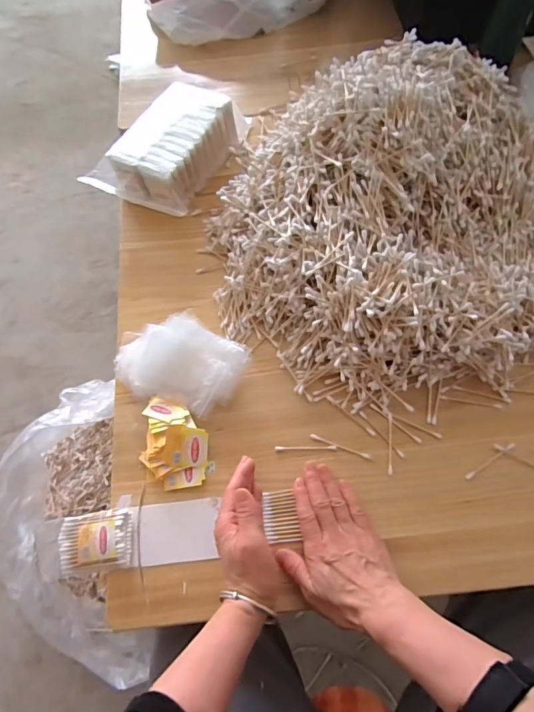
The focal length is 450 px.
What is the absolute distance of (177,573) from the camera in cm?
45.0

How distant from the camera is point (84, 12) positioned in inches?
66.91

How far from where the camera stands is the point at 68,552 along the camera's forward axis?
1.484 ft

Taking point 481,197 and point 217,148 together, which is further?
point 217,148

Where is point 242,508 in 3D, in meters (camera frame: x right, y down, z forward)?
(-0.023, 0.143, 0.409)

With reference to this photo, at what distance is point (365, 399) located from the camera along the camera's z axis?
516 mm

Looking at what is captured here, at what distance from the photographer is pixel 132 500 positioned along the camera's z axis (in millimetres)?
485

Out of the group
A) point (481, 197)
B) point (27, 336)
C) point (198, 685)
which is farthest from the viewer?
point (27, 336)

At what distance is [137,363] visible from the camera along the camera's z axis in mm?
534

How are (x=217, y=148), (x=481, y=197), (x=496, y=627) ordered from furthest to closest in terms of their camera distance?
(x=217, y=148) > (x=481, y=197) > (x=496, y=627)

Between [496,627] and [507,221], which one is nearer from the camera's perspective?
[496,627]

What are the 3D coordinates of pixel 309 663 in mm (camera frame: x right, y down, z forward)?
(77, 568, 806)

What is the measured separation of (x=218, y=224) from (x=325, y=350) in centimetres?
23.7

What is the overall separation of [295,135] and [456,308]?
0.996ft

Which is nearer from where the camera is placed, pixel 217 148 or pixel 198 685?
pixel 198 685

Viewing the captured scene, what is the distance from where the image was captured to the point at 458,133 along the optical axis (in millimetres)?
578

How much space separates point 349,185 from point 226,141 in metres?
0.252

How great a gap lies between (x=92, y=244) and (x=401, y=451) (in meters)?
1.039

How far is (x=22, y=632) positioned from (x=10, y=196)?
1228mm

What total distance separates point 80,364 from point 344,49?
88.3 centimetres

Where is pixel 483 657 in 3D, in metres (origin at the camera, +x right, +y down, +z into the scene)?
(0.158, 0.221, 0.323)

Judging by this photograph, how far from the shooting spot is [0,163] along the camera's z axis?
1.431 metres

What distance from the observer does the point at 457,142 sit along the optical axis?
578mm
